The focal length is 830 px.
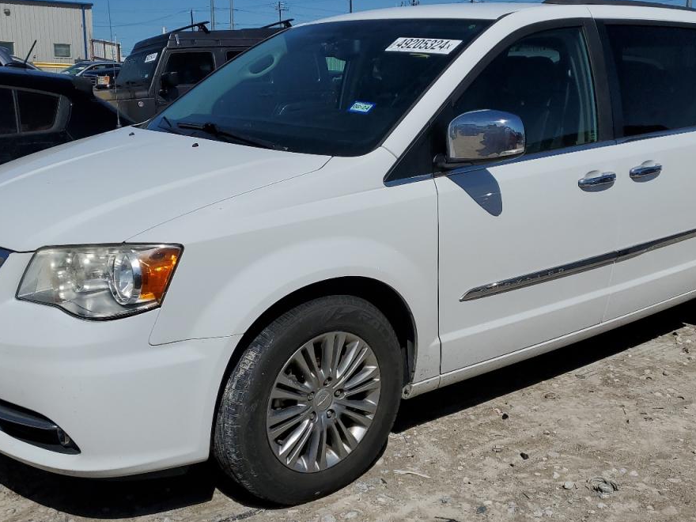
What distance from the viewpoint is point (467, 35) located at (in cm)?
351

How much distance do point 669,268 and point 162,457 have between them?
2.90 metres

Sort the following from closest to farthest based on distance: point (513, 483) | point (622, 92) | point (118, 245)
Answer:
point (118, 245) → point (513, 483) → point (622, 92)

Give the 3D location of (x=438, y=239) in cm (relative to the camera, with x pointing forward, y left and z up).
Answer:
(319, -35, 8)

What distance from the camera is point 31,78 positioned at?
5730 millimetres

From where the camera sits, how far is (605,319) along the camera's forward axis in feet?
13.4

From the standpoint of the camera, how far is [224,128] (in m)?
3.60

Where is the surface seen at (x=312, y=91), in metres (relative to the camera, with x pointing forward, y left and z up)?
(3.69, 0.16, 0.76)

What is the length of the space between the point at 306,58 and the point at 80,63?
108 ft

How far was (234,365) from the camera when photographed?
2.79 m

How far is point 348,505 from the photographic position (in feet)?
10.3

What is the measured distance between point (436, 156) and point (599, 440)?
60.6 inches

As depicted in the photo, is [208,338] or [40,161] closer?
[208,338]

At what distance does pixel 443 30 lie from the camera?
3607 mm

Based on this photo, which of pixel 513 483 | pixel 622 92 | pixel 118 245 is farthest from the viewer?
pixel 622 92

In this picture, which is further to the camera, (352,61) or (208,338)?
(352,61)

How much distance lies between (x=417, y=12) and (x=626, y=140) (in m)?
1.17

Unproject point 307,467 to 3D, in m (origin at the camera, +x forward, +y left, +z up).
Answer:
(3.05, 0.15, -0.76)

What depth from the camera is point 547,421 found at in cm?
390

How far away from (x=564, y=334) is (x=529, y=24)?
143 centimetres

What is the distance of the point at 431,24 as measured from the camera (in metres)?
3.69

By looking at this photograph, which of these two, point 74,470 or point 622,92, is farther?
point 622,92

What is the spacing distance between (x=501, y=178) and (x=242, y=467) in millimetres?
1543
